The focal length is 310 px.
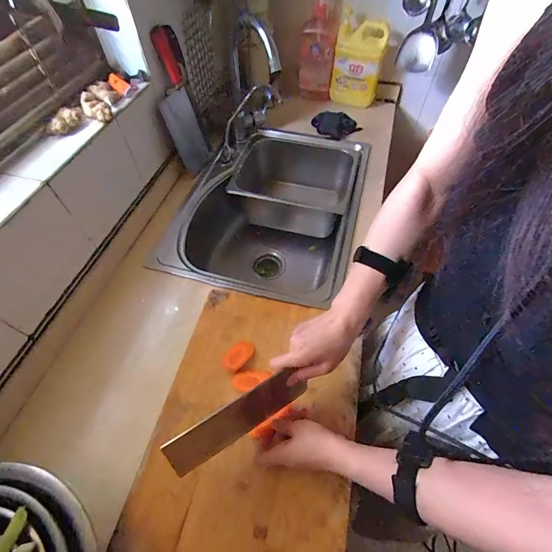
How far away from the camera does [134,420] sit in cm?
51.6

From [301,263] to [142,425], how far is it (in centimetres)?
57.7

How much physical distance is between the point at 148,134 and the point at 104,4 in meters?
0.242

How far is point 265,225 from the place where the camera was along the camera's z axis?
3.082ft

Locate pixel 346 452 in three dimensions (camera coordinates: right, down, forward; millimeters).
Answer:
(83, 210, 373)

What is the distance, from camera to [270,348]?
574 millimetres

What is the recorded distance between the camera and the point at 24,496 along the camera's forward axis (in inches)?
14.86

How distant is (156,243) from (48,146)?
0.278 meters

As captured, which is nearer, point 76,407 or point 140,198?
point 76,407

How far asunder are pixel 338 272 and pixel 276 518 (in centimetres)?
44.2

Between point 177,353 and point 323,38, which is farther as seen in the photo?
point 323,38

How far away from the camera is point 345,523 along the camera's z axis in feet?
1.392

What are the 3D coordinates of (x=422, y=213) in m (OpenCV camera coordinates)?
(0.181, -0.077, 0.385)

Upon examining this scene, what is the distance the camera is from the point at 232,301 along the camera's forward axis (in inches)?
24.37

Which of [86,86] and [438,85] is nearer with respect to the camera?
[86,86]

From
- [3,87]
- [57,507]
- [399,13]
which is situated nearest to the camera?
[57,507]

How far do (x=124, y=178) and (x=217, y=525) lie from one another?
0.730 meters

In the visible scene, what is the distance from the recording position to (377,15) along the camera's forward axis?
0.868 m

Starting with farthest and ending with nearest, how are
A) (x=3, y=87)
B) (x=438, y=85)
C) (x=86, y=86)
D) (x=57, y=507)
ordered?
(x=438, y=85)
(x=86, y=86)
(x=3, y=87)
(x=57, y=507)

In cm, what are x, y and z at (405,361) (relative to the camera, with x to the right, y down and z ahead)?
(17.5, 11.6, 42.2)

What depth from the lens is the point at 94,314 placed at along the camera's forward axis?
2.021ft

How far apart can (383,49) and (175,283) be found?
0.878 metres

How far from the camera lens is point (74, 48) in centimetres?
58.2
